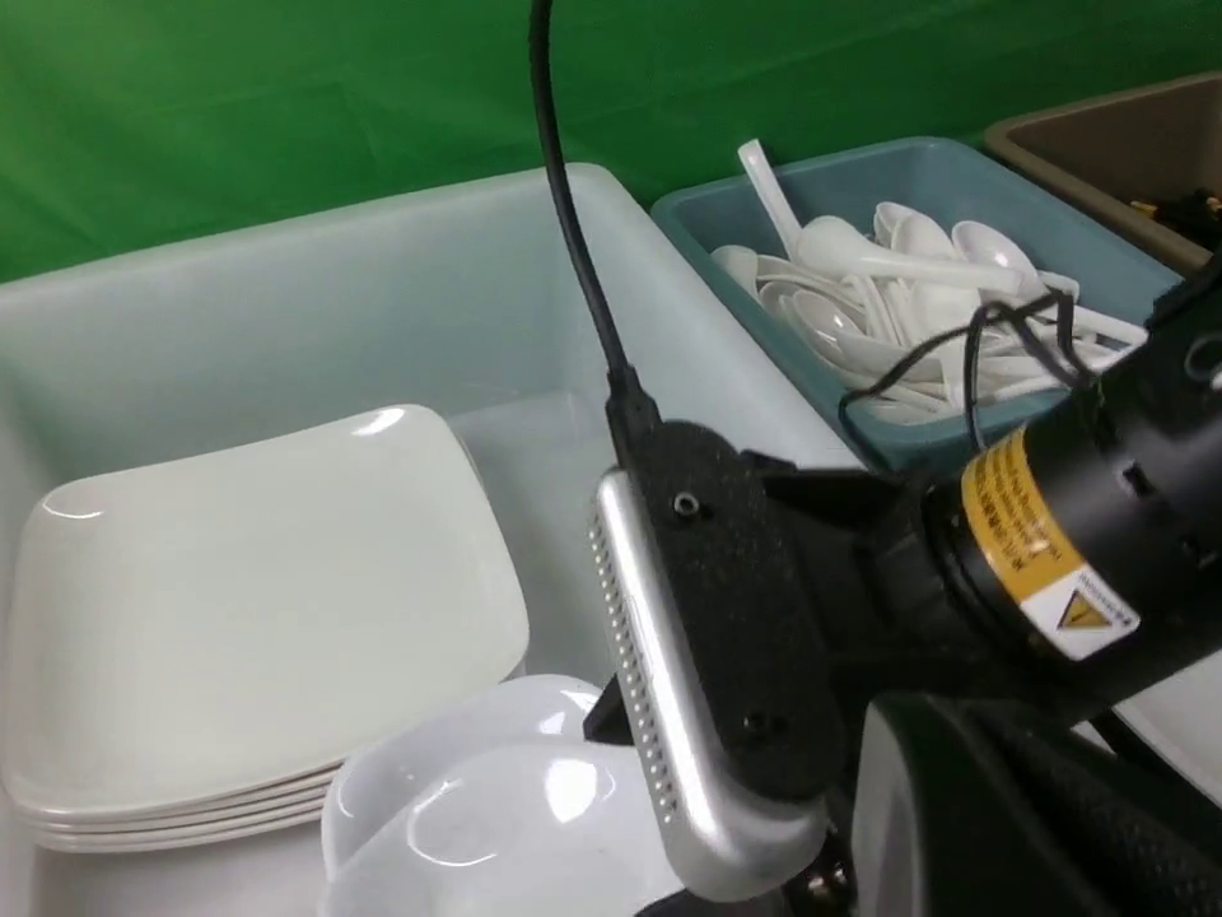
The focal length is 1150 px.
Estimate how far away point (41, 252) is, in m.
0.68
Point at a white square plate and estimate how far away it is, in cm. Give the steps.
Location: (270, 594)
Edge pixels: (8, 672), (508, 555)
Size in the image = sqrt((508 - 8)**2 + (672 - 555)**2) = 514 px
Actual size ~ 24.0 cm
Distance = focal length * actual size / size in the image = 1150 * 24.0 / 514 = 53.7 cm
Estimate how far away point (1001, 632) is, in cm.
22.0
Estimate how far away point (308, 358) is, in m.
0.70
